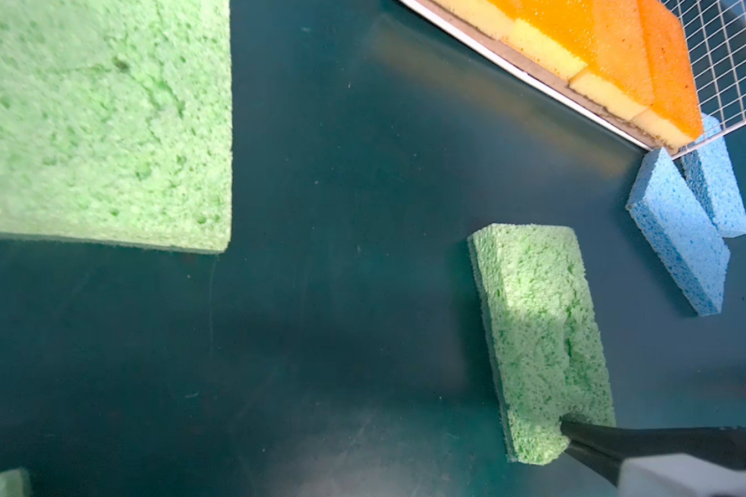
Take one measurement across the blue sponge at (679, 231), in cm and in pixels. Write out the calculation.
True size: about 12.4 cm
Edges: (639, 169), (723, 298)
Size in the image = sqrt((723 - 639)^2 + (298 - 169)^2) = 154 px
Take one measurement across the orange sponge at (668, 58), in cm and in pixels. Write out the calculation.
True size: about 10.7 cm
Edges: (667, 144), (670, 11)
Size in the image = sqrt((670 - 667)^2 + (144 - 11)^2) = 133 px
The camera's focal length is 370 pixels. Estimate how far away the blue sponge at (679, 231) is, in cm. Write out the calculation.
Distance from the camera = focal length * true size / size in the image = 370 * 12.4 / 154 = 29.8 cm
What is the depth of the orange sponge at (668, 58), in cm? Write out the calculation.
Distance from the camera = focal length * true size / size in the image = 370 * 10.7 / 133 = 29.8 cm
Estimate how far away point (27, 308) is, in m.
0.11
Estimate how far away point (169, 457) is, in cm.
12.4
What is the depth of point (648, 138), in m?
0.31
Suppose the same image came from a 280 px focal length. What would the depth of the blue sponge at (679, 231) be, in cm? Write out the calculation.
Distance from the camera = focal length * true size / size in the image = 280 * 12.4 / 154 = 22.5 cm
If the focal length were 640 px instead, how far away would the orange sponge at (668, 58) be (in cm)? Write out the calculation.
Distance from the camera = focal length * true size / size in the image = 640 * 10.7 / 133 = 51.5 cm
